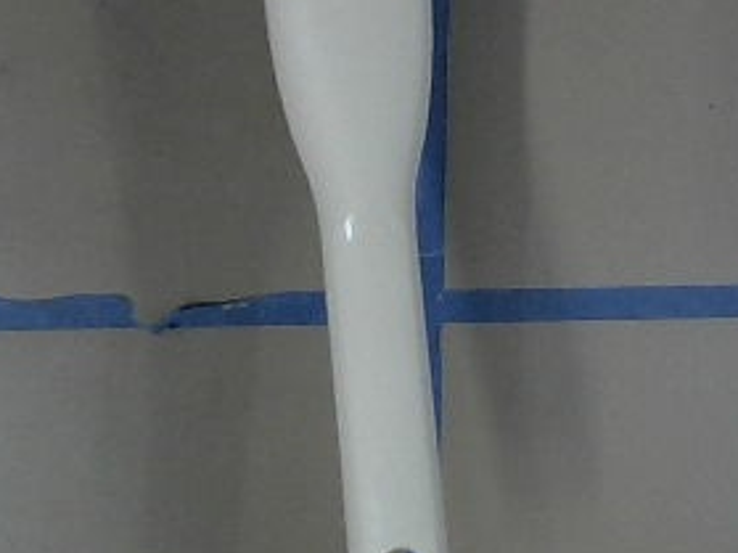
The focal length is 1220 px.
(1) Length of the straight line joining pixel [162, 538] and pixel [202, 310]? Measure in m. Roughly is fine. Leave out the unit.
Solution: 0.07
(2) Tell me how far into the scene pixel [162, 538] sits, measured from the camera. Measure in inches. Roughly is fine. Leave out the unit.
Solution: 14
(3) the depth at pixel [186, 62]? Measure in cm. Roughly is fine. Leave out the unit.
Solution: 34
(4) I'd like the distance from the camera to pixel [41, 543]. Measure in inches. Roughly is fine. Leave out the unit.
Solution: 14
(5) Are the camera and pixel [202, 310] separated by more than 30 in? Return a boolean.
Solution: False
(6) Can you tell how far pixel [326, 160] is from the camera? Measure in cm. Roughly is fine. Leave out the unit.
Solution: 29
